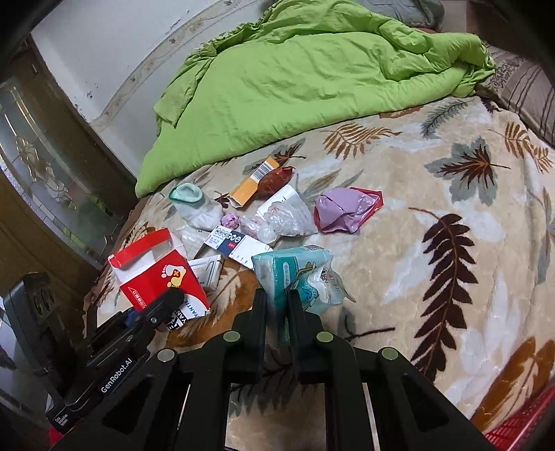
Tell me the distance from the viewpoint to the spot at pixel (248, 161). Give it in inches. about 19.3 in
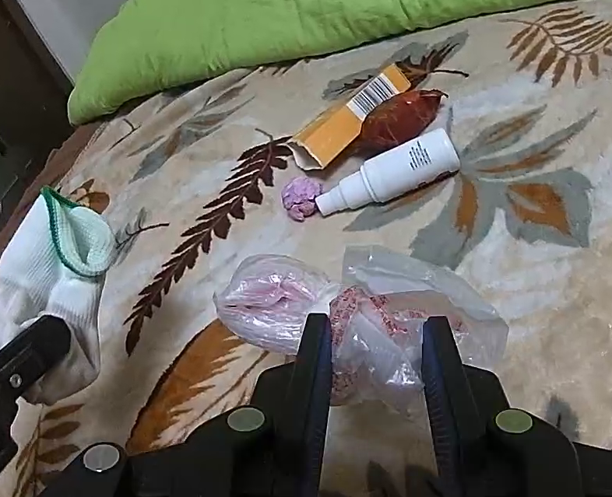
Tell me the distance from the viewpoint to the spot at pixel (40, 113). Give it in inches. about 42.6 in
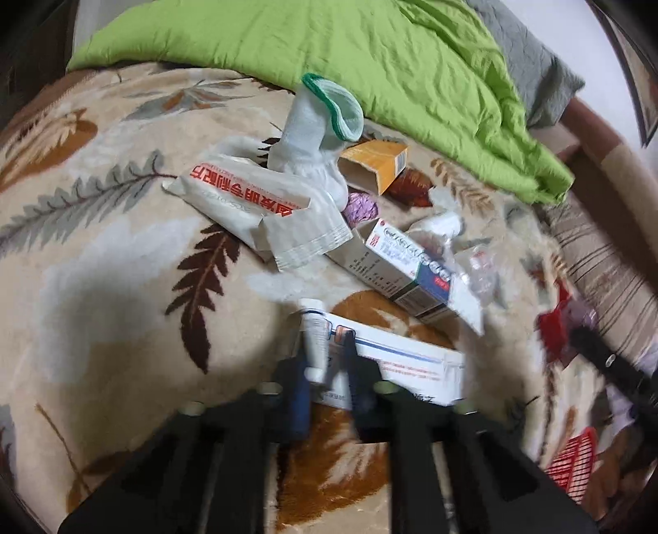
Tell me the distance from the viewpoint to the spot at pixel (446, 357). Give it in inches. about 5.9 in
